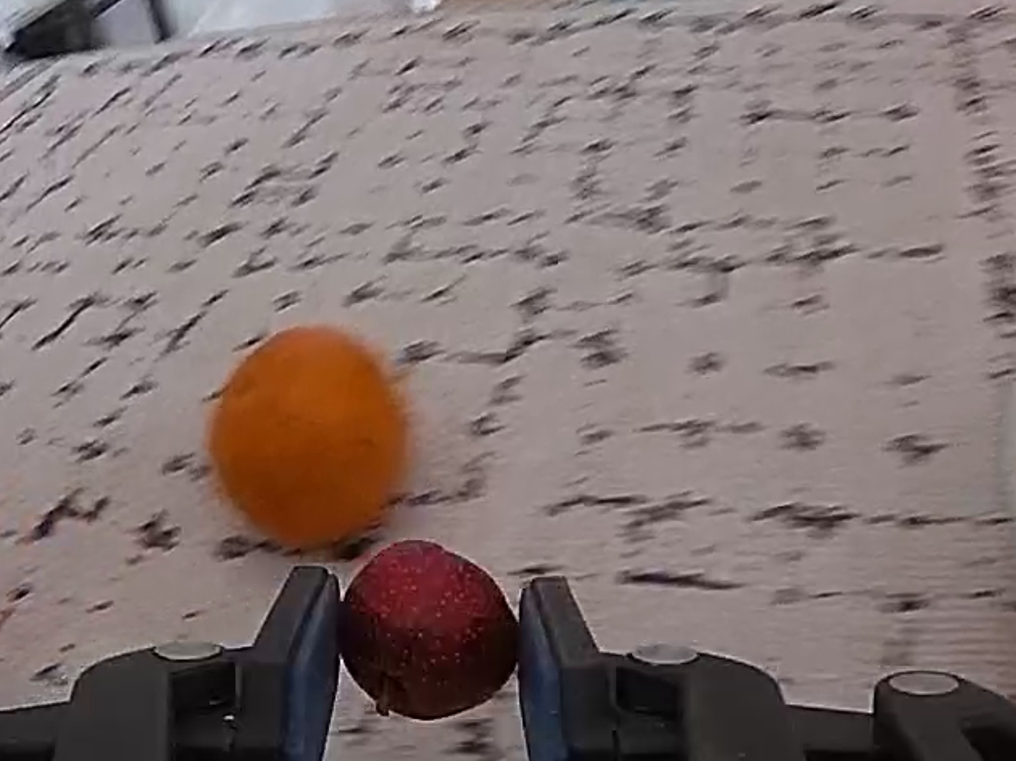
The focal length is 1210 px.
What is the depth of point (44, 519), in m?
0.254
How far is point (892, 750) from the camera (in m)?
0.082
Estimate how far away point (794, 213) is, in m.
0.298
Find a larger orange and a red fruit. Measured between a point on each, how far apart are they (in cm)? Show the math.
Larger orange: at (308, 437), depth ≈ 22.1 cm
Red fruit: at (424, 618), depth ≈ 12.5 cm
Offset across the image ≈ 2.4 cm
Depth offset = 22.1 - 12.5 = 9.6 cm
Total distance = √(offset across the image² + depth offset²) = √(2.4² + 9.6²) = 9.9 cm
